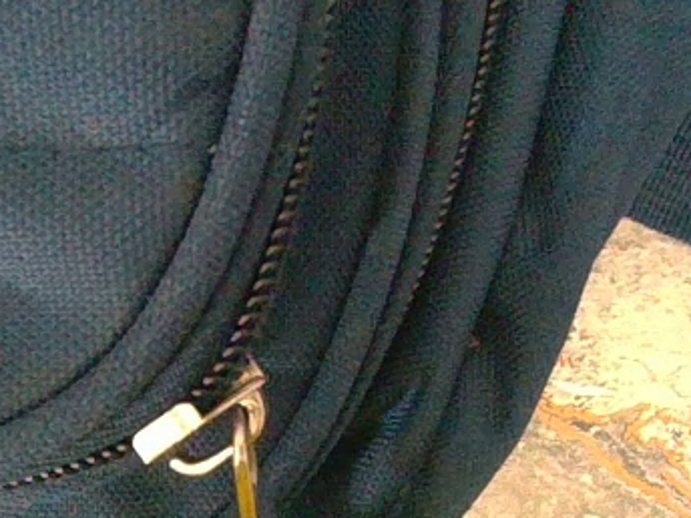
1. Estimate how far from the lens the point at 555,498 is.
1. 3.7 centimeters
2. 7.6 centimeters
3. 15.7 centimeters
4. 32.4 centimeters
3
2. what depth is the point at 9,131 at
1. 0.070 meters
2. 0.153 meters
1
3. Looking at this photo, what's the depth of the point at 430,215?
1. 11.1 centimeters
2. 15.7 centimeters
1
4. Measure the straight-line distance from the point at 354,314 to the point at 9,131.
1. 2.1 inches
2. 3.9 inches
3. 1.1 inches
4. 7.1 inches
1
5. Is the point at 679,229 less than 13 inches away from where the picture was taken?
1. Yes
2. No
1
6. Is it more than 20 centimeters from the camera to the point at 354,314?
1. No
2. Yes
1
